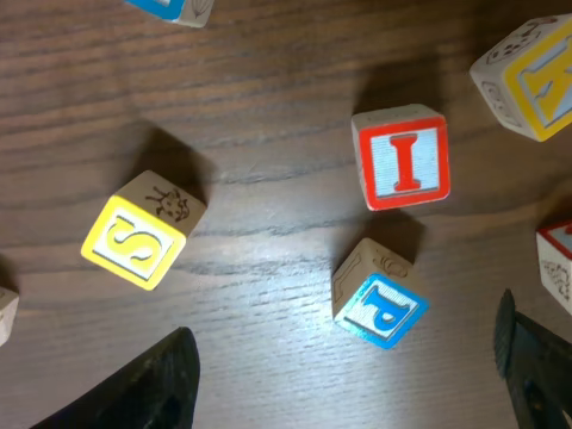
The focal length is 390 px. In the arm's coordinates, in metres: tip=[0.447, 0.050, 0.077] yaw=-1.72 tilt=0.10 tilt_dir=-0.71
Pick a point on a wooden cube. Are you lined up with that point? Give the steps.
Wooden cube: at (399, 132)
Spot straight below the gripper: (329, 226)
Error right in the picture: about 0.022 m
Error up in the picture: about 0.047 m
Picture right, in the arm's axes = (cos(yaw), sin(yaw)) = (cos(-1.72), sin(-1.72)) = (-0.149, -0.989)
Picture up, in the arm's axes = (-sin(yaw), cos(yaw)) = (0.989, -0.149)
Move = error right * picture right + error up * picture up = 0.022 * (-0.149, -0.989) + 0.047 * (0.989, -0.149) = (0.043, -0.029) m
Target = tip + move = (0.447, 0.050) + (0.043, -0.029) = (0.490, 0.021) m
Length of the move = sqrt(0.043^2 + (-0.029)^2) = 0.052 m
Lined up (within 0.02 m)? 0.052 >= 0.02, so no
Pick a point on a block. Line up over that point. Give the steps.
Block: at (150, 215)
Spot straight below the gripper: (329, 226)
Error right in the picture: about -0.064 m
Error up in the picture: about 0.018 m
Picture right, in the arm's axes = (cos(yaw), sin(yaw)) = (cos(-1.72), sin(-1.72)) = (-0.149, -0.989)
Picture up, in the arm's axes = (-sin(yaw), cos(yaw)) = (0.989, -0.149)
Move = error right * picture right + error up * picture up = -0.064 * (-0.149, -0.989) + 0.018 * (0.989, -0.149) = (0.027, 0.061) m
Target = tip + move = (0.447, 0.050) + (0.027, 0.061) = (0.474, 0.111) m
Length of the move = sqrt(0.027^2 + 0.061^2) = 0.067 m
Lined up already (within 0.02 m)? 0.067 >= 0.02, so no
